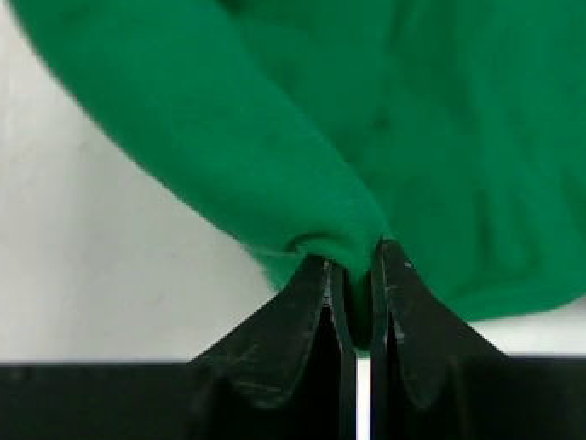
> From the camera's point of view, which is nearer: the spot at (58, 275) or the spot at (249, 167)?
The spot at (249, 167).
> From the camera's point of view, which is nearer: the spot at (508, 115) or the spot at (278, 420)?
The spot at (278, 420).
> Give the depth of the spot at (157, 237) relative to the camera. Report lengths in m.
0.289 m.
